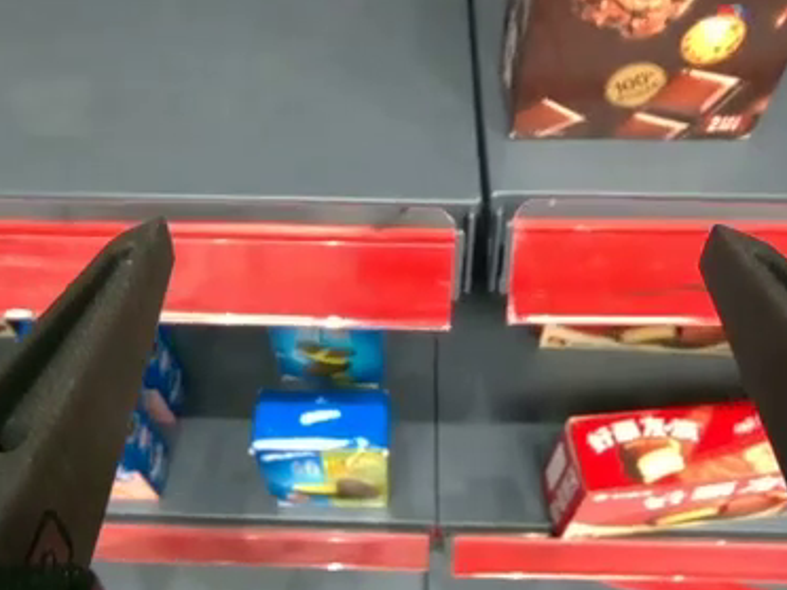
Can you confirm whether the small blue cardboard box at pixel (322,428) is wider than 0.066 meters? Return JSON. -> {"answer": true}
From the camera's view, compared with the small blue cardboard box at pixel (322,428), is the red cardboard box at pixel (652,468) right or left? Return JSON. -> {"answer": "right"}
